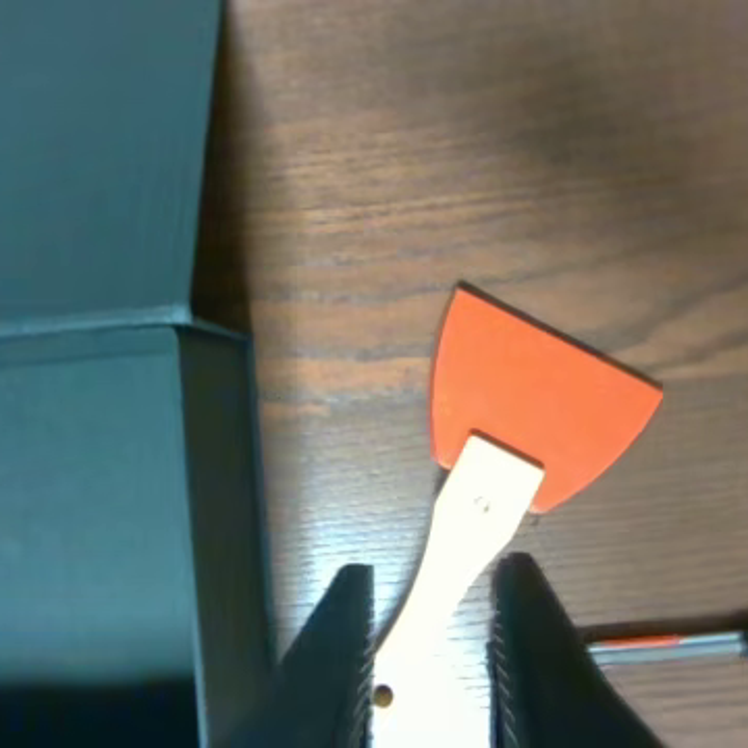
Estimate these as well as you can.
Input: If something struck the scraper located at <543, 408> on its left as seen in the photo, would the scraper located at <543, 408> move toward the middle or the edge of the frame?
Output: The edge
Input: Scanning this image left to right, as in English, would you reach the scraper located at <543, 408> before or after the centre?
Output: After
